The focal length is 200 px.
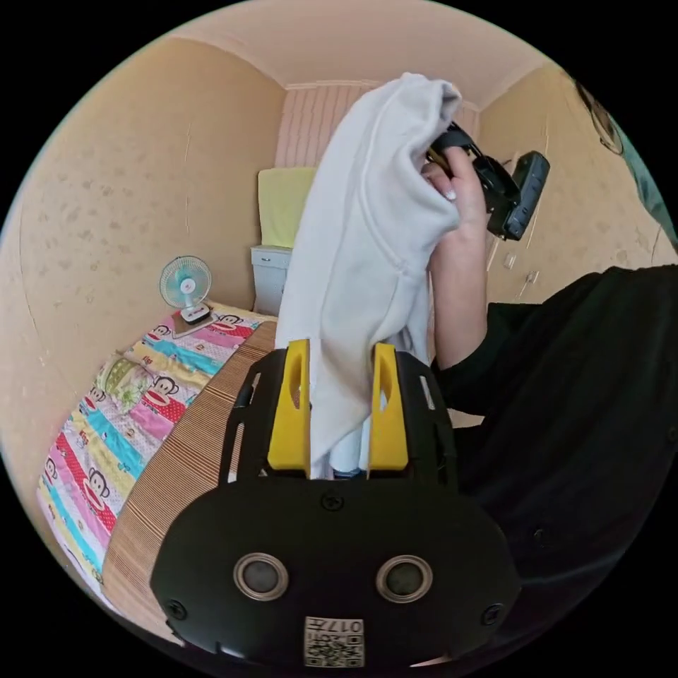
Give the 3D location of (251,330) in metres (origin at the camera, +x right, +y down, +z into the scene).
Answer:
(-0.537, -0.091, 1.093)

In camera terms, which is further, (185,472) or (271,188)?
(271,188)

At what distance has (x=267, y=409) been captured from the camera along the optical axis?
0.08 m

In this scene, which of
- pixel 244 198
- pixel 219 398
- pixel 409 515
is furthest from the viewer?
pixel 244 198

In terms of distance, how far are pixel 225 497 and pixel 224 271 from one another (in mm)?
1985

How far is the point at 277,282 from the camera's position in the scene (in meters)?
1.94

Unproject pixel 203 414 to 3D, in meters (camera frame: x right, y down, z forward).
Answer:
(-0.558, 0.272, 0.654)

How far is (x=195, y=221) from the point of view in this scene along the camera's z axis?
3.534 feet

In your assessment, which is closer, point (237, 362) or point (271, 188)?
point (237, 362)

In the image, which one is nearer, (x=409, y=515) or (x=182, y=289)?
(x=409, y=515)

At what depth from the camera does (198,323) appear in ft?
3.61

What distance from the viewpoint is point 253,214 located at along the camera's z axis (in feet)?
5.51

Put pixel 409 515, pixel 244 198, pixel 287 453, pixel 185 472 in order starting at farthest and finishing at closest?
pixel 244 198
pixel 185 472
pixel 287 453
pixel 409 515

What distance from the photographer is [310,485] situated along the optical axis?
0.162ft

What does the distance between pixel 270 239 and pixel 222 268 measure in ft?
2.05

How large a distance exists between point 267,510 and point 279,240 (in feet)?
7.28

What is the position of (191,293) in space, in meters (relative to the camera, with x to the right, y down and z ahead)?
(-0.937, -0.327, 0.995)

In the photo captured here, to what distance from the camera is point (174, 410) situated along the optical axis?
63.6cm

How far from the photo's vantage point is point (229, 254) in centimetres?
155.9

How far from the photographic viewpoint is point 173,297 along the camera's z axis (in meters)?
0.93

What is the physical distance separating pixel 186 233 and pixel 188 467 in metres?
1.48

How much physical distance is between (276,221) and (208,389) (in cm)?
175.5

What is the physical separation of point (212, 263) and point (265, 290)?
2.243ft
